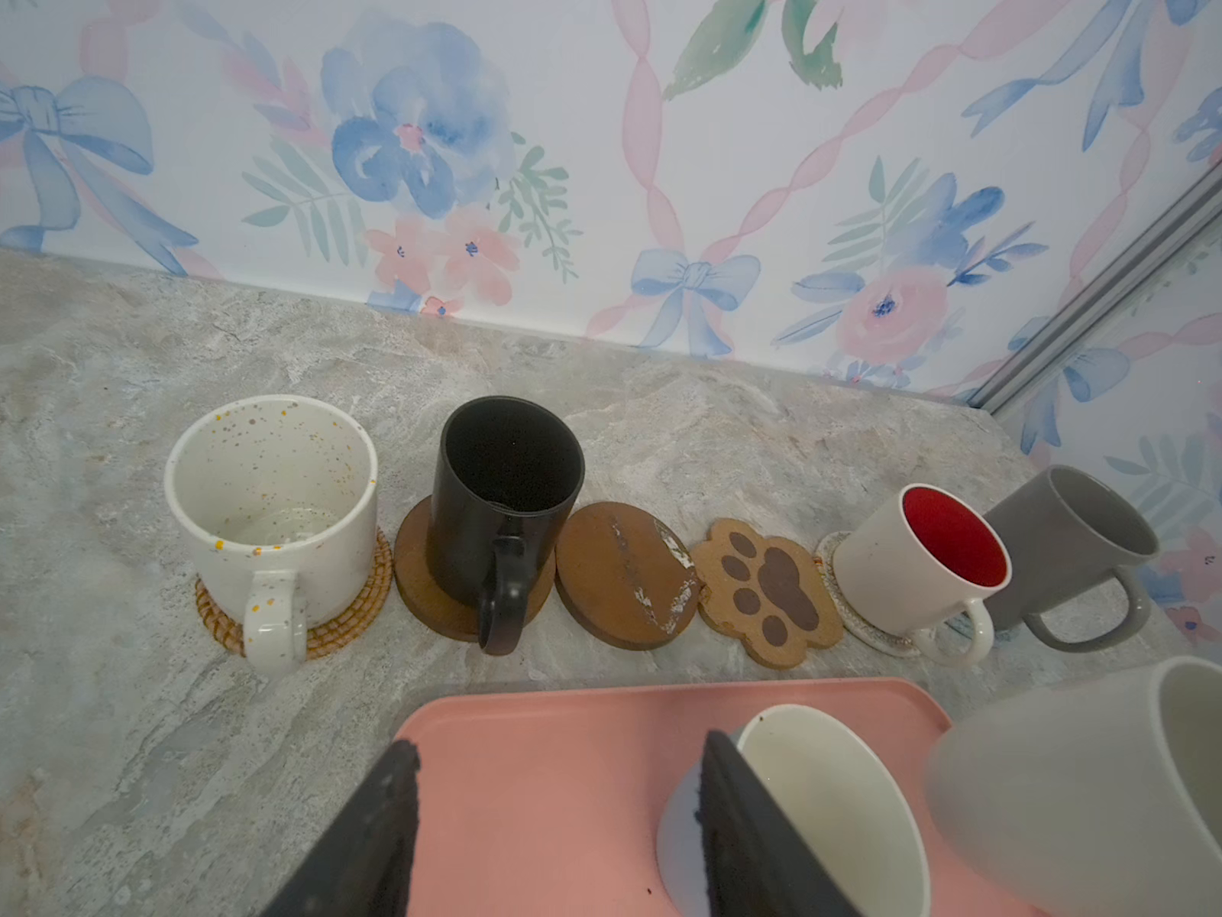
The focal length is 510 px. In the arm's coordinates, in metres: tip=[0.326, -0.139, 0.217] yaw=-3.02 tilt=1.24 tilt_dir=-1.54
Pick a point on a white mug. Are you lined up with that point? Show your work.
White mug: pixel (921, 565)
Spot straight below the gripper: (439, 897)
Error right in the picture ≈ 0.300 m
Error up in the picture ≈ 0.171 m
Picture right, in the arm's axes = (cos(yaw), sin(yaw)) = (cos(-3.02), sin(-3.02)) = (-0.993, -0.121)
Picture up, in the arm's axes = (-sin(yaw), cos(yaw)) = (0.121, -0.993)
Move = error right × picture right + error up × picture up = 0.300 × (-0.993, -0.121) + 0.171 × (0.121, -0.993) = (-0.277, -0.206) m
New position = tip + move = (0.326, -0.139) + (-0.277, -0.206) = (0.049, -0.345) m
Length of the move = √((-0.277)² + (-0.206)²) = 0.345 m
Lined up (within 0.02 m)? 0.345 ≥ 0.02, so no
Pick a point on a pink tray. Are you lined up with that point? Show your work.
Pink tray: pixel (549, 775)
Spot straight below the gripper: (439, 897)
Error right in the picture ≈ 0.052 m
Error up in the picture ≈ 0.051 m
Picture right, in the arm's axes = (cos(yaw), sin(yaw)) = (cos(-3.02), sin(-3.02)) = (-0.993, -0.121)
Picture up, in the arm's axes = (-sin(yaw), cos(yaw)) = (0.121, -0.993)
Move = error right × picture right + error up × picture up = 0.052 × (-0.993, -0.121) + 0.051 × (0.121, -0.993) = (-0.045, -0.057) m
New position = tip + move = (0.326, -0.139) + (-0.045, -0.057) = (0.281, -0.196) m
Length of the move = √((-0.045)² + (-0.057)²) = 0.073 m
Lined up (within 0.02 m)? 0.073 ≥ 0.02, so no
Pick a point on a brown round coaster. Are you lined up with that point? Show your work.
Brown round coaster: pixel (341, 628)
Spot straight below the gripper: (439, 897)
Error right in the picture ≈ -0.074 m
Error up in the picture ≈ 0.114 m
Picture right, in the arm's axes = (cos(yaw), sin(yaw)) = (cos(-3.02), sin(-3.02)) = (-0.993, -0.121)
Picture up, in the arm's axes = (-sin(yaw), cos(yaw)) = (0.121, -0.993)
Move = error right × picture right + error up × picture up = -0.074 × (-0.993, -0.121) + 0.114 × (0.121, -0.993) = (0.087, -0.104) m
New position = tip + move = (0.326, -0.139) + (0.087, -0.104) = (0.413, -0.243) m
Length of the move = √(0.087² + (-0.104)²) = 0.136 m
Lined up (within 0.02 m)? 0.136 ≥ 0.02, so no
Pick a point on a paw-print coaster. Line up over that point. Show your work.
Paw-print coaster: pixel (768, 603)
Spot straight below the gripper: (439, 897)
Error right in the picture ≈ 0.222 m
Error up in the picture ≈ 0.170 m
Picture right, in the arm's axes = (cos(yaw), sin(yaw)) = (cos(-3.02), sin(-3.02)) = (-0.993, -0.121)
Picture up, in the arm's axes = (-sin(yaw), cos(yaw)) = (0.121, -0.993)
Move = error right × picture right + error up × picture up = 0.222 × (-0.993, -0.121) + 0.170 × (0.121, -0.993) = (-0.200, -0.196) m
New position = tip + move = (0.326, -0.139) + (-0.200, -0.196) = (0.126, -0.335) m
Length of the move = √((-0.200)² + (-0.196)²) = 0.280 m
Lined up already (within 0.02 m)? 0.280 ≥ 0.02, so no
